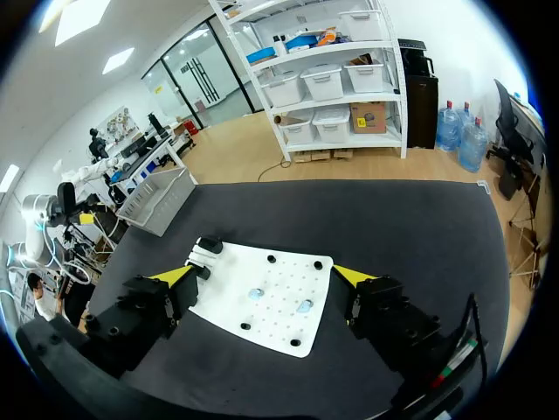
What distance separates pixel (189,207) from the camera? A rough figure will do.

Its depth is about 0.5 m.

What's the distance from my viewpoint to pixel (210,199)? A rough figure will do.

Depth: 0.5 m.

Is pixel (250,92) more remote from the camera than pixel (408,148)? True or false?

true

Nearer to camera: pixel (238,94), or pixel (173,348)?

Looks like pixel (173,348).

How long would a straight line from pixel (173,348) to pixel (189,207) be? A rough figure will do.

It's about 0.4 m.

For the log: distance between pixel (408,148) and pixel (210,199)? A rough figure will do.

1.8 m

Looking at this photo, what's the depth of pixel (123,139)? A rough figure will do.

The camera is 3.2 m from pixel (123,139).

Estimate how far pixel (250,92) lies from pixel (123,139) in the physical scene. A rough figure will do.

approx 3.2 m

